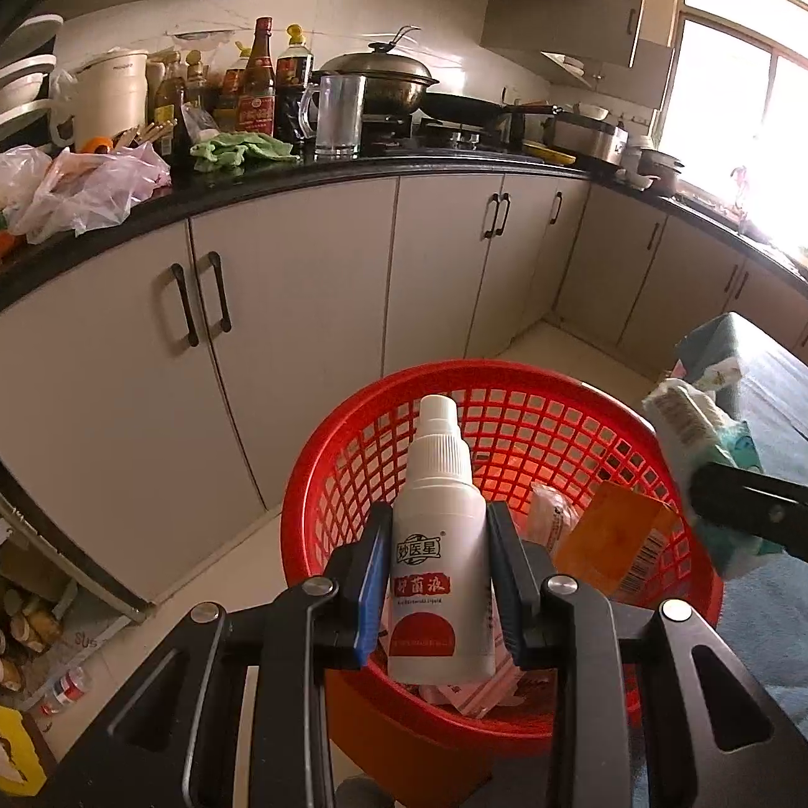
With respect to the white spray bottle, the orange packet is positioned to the right in the frame.
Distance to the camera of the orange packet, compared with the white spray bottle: farther.
